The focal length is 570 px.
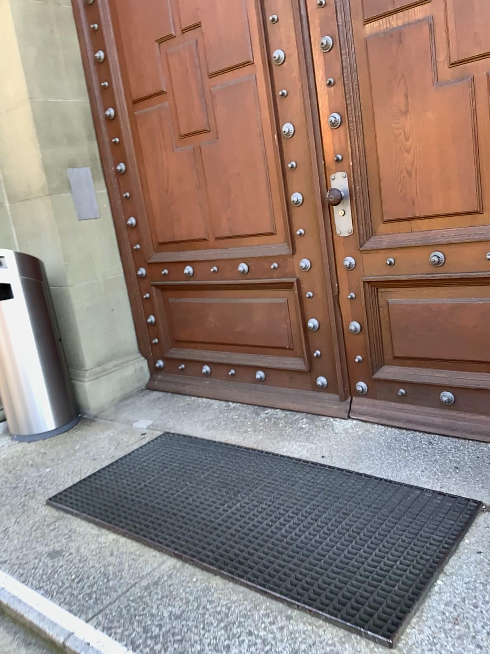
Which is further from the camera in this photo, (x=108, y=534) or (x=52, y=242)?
(x=52, y=242)

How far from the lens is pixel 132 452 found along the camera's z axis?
107 inches

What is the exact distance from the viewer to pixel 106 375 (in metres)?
3.42

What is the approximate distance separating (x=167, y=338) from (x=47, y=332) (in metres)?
0.68

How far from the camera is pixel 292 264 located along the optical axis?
2.73 metres

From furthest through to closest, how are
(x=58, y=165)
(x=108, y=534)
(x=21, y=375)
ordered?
(x=58, y=165), (x=21, y=375), (x=108, y=534)

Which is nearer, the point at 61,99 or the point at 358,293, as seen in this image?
the point at 358,293

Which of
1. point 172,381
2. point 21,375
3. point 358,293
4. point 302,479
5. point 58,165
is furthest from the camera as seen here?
point 172,381

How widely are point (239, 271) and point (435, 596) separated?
6.01ft

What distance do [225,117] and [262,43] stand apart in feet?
1.25

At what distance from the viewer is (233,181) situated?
2812 millimetres

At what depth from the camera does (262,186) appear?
8.88ft

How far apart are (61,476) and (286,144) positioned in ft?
6.01

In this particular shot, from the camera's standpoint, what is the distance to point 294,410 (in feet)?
9.29

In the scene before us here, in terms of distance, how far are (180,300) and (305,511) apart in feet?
5.36

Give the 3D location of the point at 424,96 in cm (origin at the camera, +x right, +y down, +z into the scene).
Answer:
(68, -87, 212)

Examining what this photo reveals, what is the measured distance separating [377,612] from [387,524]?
0.39 metres

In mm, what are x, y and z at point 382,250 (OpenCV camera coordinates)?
(582, -324, 2404)

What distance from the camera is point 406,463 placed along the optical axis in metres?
2.20

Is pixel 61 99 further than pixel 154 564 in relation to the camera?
Yes

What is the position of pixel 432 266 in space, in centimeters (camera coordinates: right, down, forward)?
(76, -24, 229)

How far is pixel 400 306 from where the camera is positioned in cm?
243

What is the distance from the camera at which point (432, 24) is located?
204 centimetres
